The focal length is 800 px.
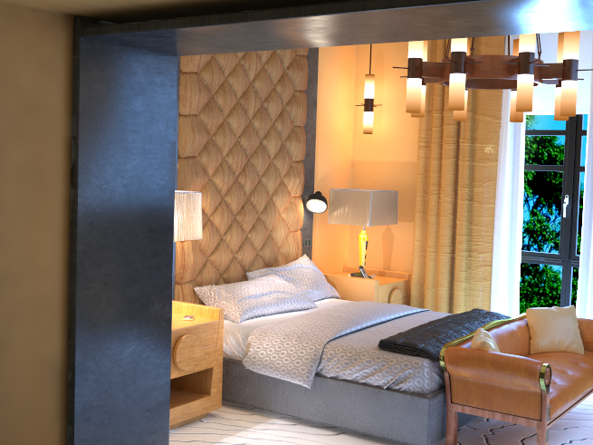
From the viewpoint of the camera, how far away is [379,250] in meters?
7.44

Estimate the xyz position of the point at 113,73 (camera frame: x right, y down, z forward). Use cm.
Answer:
(-80, -65, 353)

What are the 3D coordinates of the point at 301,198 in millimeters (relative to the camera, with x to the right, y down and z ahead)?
(40, -207, 6794)

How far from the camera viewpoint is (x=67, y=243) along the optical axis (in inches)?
135

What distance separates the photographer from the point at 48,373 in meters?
3.40

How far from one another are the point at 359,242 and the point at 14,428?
4.13 meters

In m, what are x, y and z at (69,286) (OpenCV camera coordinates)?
(-0.97, 0.27, 3.46)

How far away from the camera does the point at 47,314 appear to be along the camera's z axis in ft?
11.1

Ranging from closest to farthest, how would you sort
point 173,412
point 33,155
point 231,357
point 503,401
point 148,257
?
point 33,155, point 148,257, point 503,401, point 173,412, point 231,357

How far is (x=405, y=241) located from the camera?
7286 mm

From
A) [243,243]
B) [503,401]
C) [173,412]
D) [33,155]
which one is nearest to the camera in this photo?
[33,155]

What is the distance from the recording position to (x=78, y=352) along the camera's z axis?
3.47 m

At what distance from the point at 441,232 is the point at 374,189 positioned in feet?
2.47

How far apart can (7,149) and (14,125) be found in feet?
0.32

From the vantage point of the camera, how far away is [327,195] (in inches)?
286

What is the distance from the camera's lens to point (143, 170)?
3.71 meters

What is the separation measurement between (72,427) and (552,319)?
3363 millimetres

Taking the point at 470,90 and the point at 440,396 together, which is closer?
the point at 440,396

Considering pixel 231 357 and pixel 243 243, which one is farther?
pixel 243 243

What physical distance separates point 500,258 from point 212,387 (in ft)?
9.16

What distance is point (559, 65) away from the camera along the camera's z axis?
14.9ft

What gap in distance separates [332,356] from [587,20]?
9.25ft

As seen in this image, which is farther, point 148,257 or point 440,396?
point 440,396
